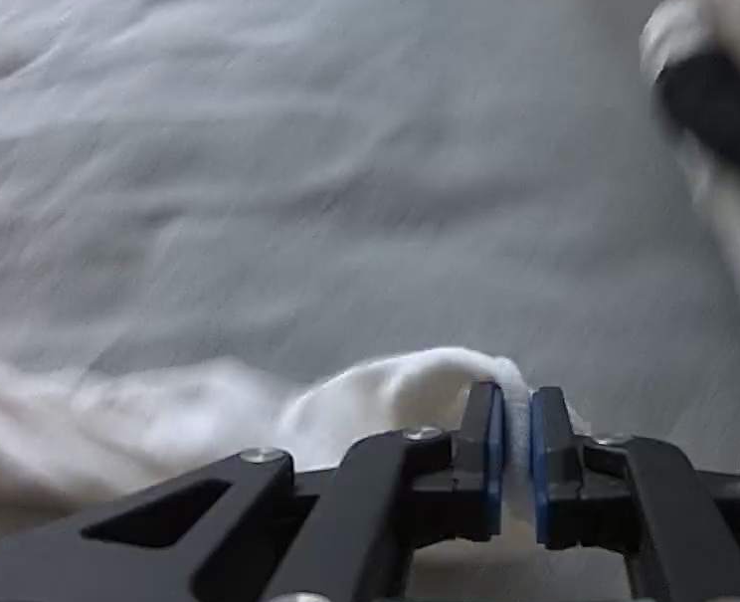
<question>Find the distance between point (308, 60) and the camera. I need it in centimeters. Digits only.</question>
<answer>34.4</answer>
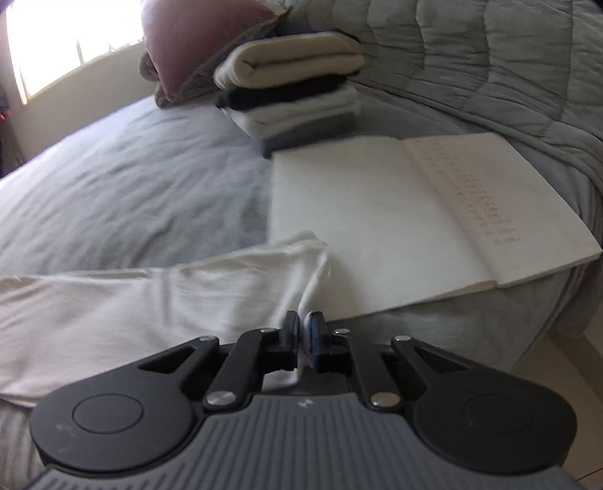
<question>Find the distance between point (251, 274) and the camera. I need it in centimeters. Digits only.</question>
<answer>19.2</answer>
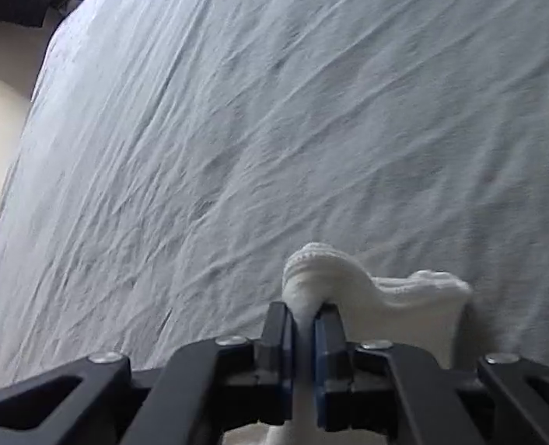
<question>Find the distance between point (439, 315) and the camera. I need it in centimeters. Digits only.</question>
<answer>17.6</answer>
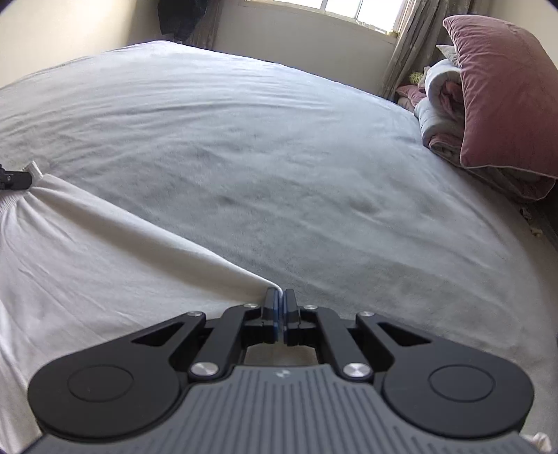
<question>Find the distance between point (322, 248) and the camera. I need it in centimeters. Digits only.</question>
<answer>21.5</answer>
